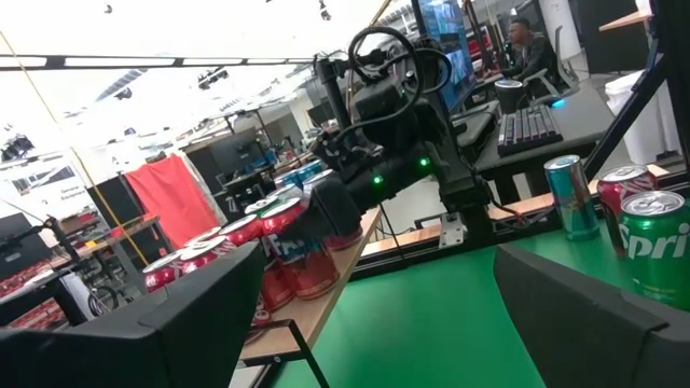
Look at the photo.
Is the red Coke can at pixel (243, 231) less than 7 inches away from the gripper tips or not?

no

In this image, is the green soda can at pixel (654, 216) less than 6 inches from the tips of the fingers?

no

